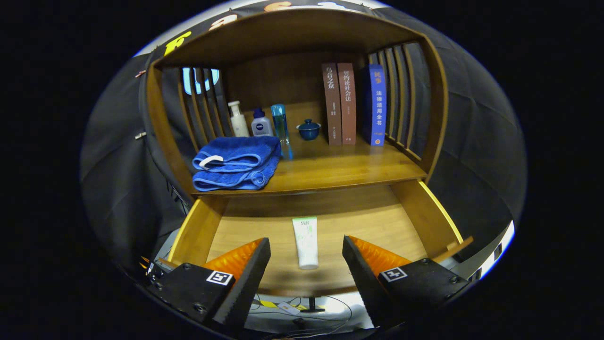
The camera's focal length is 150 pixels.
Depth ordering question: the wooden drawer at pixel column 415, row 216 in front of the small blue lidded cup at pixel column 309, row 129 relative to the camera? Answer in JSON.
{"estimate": true}

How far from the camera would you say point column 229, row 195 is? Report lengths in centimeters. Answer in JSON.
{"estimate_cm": 27.6}

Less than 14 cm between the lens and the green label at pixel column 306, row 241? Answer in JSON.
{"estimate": false}

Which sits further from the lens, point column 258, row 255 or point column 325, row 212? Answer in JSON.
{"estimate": "point column 325, row 212"}

